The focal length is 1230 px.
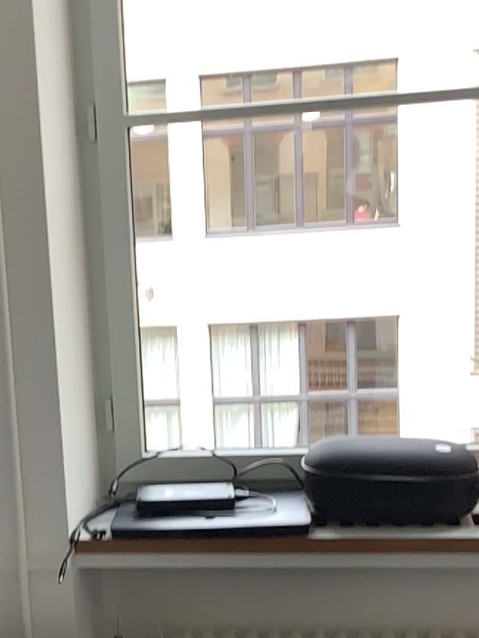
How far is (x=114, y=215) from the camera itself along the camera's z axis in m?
2.57

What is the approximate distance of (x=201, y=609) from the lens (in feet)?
8.13

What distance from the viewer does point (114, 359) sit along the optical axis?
2606 mm

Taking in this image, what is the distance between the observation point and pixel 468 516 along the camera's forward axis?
2.42 m

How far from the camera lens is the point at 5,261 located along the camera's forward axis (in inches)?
90.8

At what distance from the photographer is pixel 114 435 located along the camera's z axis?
262 centimetres

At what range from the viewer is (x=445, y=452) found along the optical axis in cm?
244

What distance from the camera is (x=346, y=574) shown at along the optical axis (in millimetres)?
2452
